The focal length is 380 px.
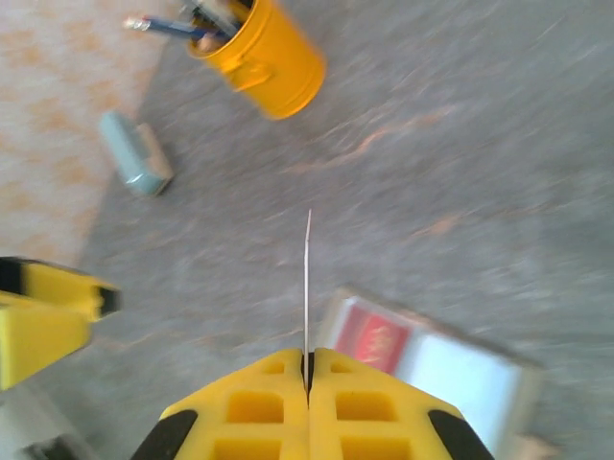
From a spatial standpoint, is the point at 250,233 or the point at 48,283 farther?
the point at 250,233

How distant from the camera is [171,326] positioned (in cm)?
43.4

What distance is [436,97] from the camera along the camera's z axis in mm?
333

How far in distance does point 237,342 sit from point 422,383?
18.9 cm

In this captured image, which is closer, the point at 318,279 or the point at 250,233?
the point at 318,279

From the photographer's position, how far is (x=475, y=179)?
295mm

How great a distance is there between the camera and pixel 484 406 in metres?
0.239

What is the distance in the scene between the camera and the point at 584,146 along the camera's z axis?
0.854 ft

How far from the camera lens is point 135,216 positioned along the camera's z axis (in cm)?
54.0

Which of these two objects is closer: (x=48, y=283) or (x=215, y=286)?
(x=48, y=283)

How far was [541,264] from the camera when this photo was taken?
25.5 cm

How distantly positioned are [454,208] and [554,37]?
0.156 m

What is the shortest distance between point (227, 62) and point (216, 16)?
0.145 ft

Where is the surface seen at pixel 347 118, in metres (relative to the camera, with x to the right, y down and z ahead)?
(0.038, -0.111, 0.382)

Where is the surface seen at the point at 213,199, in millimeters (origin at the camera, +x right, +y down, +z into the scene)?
(-119, -33, 457)

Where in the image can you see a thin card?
[306, 278]

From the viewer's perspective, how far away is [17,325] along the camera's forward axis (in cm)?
15.6

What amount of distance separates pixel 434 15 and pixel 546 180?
0.659ft
